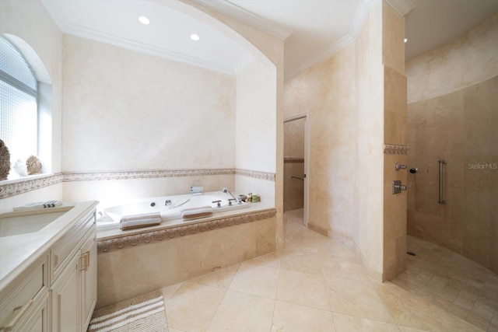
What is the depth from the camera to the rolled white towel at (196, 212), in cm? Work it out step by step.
Edges: (181, 215), (212, 211)
Actual span across the line of sight ≈ 32.3 cm
Span in the image = √((212 - 181)² + (215 - 211)²) = 31 px
Focal length ≈ 180 px
Distance = focal length · actual span / span in the image = 180 · 32.3 / 31 = 187.5 cm
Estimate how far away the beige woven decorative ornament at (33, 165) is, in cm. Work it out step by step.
Edges: (32, 155), (32, 175)
Actual span across the line of sight ≈ 19.3 cm
Span in the image = 175 - 155 = 20 px
Distance = focal length · actual span / span in the image = 180 · 19.3 / 20 = 173.7 cm
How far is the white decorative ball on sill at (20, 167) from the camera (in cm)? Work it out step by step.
Edges: (20, 159), (20, 176)
Actual span across the line of sight ≈ 15.8 cm
Span in the image = 176 - 159 = 17 px
Distance = focal length · actual span / span in the image = 180 · 15.8 / 17 = 167.3 cm
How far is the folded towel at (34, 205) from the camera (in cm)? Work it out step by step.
Edges: (12, 208), (62, 203)
Actual span across the line of sight ≈ 33.6 cm
Span in the image = √((62 - 12)² + (208 - 203)²) = 50 px
Distance = focal length · actual span / span in the image = 180 · 33.6 / 50 = 121.0 cm
